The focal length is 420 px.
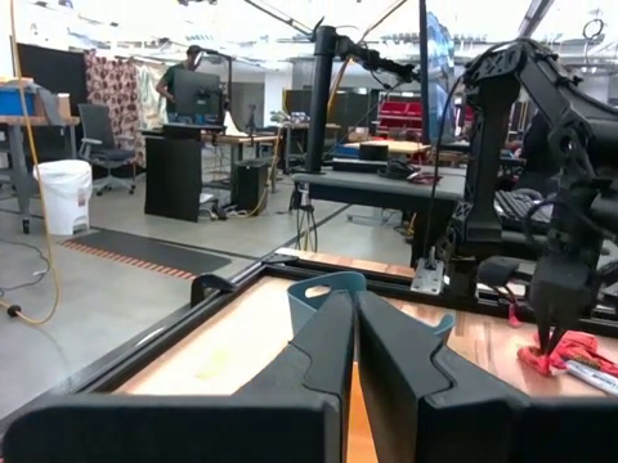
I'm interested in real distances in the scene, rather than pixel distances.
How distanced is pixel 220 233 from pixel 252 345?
3566 mm

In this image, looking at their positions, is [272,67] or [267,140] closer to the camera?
[267,140]

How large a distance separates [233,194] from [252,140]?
669 mm

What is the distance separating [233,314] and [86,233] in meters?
3.711

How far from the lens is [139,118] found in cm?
589.0

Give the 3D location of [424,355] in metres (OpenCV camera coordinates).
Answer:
(0.019, 0.021, 0.070)

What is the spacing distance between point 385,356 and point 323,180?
1087 millimetres

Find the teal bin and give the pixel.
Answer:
(303,311)

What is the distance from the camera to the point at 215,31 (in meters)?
5.158

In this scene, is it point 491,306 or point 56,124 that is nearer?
point 491,306

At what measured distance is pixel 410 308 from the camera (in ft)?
2.333

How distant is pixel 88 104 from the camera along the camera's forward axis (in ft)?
17.047

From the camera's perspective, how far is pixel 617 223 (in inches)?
15.45

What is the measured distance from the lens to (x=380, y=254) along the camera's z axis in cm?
342.3

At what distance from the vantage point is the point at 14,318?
2.305 meters

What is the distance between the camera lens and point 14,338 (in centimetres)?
210.6

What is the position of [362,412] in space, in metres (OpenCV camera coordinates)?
(0.055, 0.185, 0.421)

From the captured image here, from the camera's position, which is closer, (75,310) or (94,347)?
(94,347)
